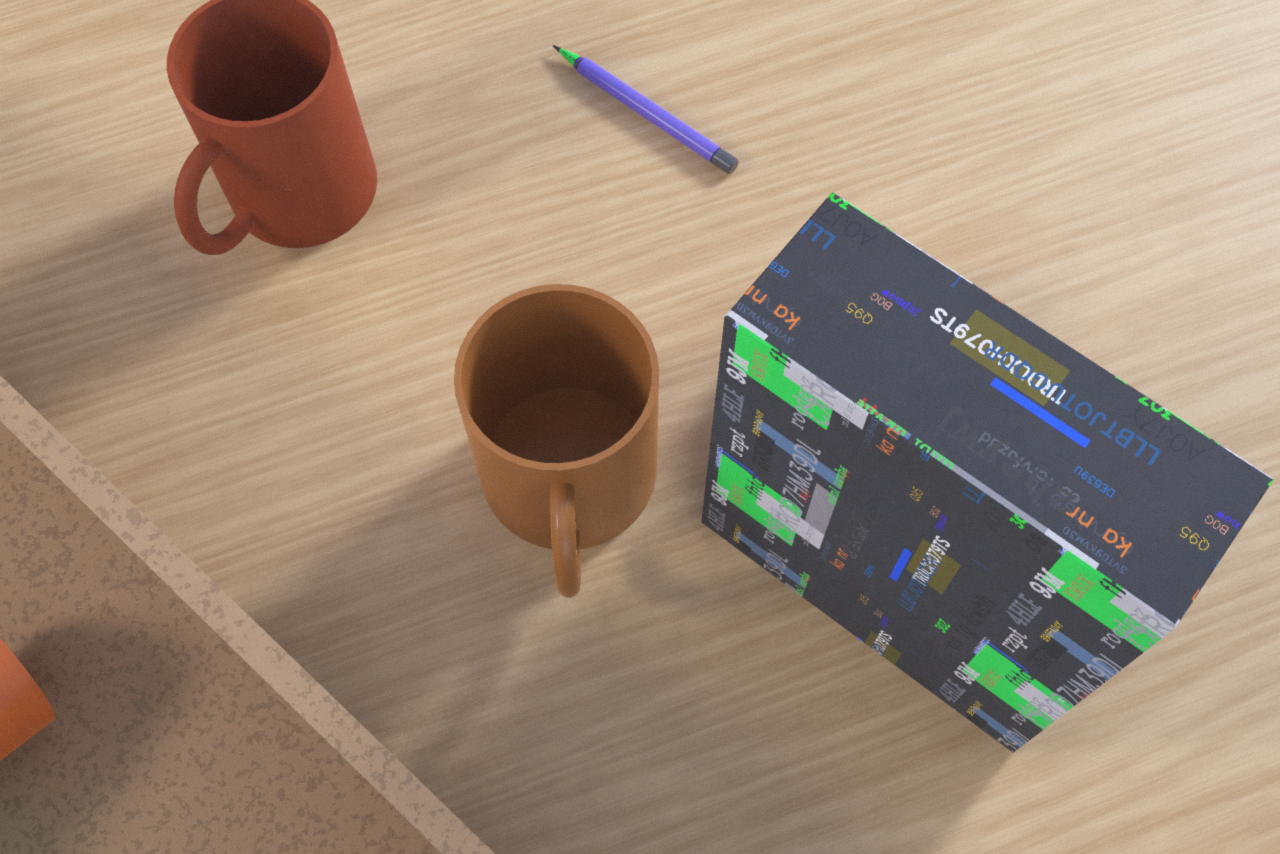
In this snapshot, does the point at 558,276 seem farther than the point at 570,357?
Yes

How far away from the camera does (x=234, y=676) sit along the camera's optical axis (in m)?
0.638

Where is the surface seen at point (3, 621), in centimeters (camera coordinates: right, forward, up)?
(-28.6, 64.8, -8.7)

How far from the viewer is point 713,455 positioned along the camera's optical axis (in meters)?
0.588

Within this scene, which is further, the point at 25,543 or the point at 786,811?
the point at 25,543

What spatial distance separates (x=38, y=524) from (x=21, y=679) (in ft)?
0.340

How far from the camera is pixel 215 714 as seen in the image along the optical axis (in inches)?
24.86

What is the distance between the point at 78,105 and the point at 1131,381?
55.8 cm

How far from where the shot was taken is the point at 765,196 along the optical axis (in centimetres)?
73.8

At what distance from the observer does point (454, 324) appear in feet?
2.327

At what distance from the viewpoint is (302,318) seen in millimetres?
711

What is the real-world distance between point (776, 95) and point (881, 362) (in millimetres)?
330

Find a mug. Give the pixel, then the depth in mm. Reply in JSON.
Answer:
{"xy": [561, 408], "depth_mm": 687}

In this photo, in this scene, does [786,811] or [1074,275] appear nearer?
[786,811]

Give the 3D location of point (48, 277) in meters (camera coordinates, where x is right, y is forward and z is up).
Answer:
(-0.296, 0.720, 0.075)

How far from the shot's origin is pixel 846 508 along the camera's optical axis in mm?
536

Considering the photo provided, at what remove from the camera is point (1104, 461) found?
0.456 m

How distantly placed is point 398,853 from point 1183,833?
33.4cm
